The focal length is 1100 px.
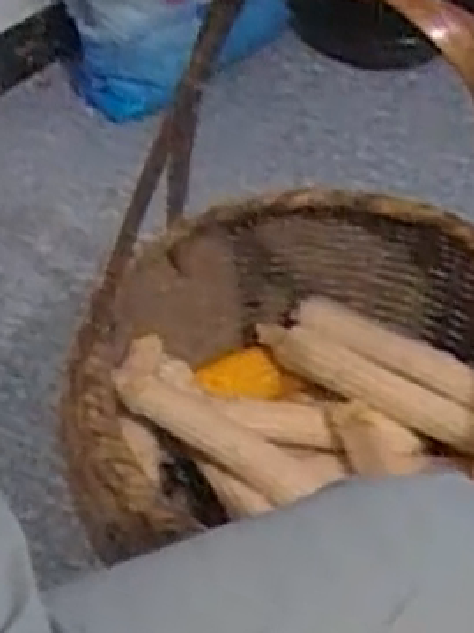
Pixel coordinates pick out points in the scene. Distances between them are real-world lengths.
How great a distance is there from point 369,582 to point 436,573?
3.4 centimetres

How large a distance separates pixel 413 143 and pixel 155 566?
0.951 metres

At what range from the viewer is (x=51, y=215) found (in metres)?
1.291

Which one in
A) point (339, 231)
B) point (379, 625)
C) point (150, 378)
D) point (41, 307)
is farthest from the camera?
point (41, 307)

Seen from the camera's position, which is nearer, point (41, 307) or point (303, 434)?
point (303, 434)

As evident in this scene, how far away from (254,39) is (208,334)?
0.590 metres

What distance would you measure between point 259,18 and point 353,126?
18.7cm

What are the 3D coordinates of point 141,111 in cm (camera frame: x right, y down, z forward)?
(-11.9, -25.5, 136.0)

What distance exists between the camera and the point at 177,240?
89.0cm

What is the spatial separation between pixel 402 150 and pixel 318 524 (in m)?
0.922

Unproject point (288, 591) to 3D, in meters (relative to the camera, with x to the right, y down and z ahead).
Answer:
(0.022, 0.120, 0.488)

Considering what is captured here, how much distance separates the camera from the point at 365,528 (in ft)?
1.661

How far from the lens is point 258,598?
0.486 meters

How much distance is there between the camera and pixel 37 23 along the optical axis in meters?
1.346

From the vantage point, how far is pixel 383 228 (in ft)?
3.025

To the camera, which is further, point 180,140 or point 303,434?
point 303,434

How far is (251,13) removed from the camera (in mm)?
1405

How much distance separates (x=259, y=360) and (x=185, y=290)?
0.090m

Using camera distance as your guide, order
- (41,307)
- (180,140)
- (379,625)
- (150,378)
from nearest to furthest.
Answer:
(379,625)
(180,140)
(150,378)
(41,307)

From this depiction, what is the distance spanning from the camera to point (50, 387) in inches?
45.62

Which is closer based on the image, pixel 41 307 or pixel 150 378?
pixel 150 378

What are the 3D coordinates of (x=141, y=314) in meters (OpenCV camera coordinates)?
(-0.082, -0.002, 0.952)

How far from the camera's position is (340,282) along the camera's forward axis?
38.70 inches
